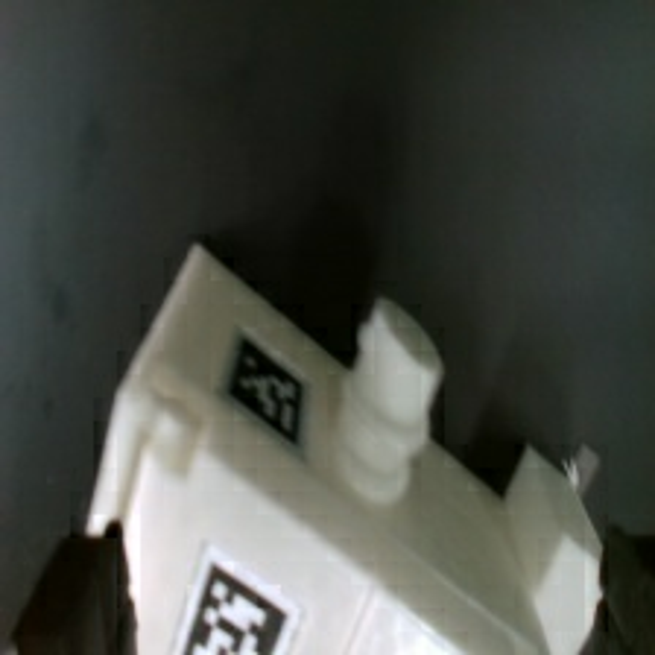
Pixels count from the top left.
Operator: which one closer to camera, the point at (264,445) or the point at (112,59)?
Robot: the point at (264,445)
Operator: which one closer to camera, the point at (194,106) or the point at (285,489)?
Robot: the point at (285,489)
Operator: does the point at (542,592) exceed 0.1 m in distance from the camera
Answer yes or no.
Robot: Yes.
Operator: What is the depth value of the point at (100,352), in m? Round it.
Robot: Approximately 0.16 m.
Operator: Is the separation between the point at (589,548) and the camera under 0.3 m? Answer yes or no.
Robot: Yes.
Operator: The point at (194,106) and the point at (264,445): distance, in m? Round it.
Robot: approx 0.07 m
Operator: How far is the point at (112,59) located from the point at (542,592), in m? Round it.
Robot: Somewhere around 0.16 m.
